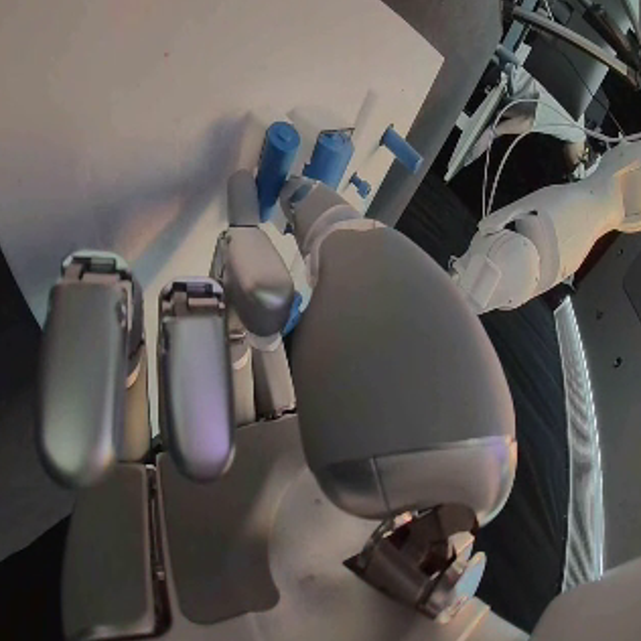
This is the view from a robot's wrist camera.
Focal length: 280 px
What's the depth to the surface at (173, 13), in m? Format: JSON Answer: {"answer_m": 0.052}
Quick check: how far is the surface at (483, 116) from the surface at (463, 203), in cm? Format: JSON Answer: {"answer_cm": 125.8}
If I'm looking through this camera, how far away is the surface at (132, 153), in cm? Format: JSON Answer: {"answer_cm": 7.5}
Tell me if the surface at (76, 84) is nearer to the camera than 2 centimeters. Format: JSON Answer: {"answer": false}
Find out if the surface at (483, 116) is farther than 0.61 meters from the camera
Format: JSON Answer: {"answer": true}
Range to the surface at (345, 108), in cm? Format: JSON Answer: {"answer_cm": 16.4}
